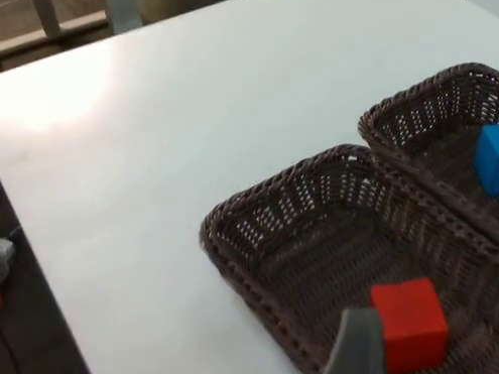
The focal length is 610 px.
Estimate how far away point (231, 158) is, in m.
0.684
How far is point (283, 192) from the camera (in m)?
0.572
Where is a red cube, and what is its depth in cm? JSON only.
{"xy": [415, 326], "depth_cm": 45.4}
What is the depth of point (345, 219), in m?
0.600
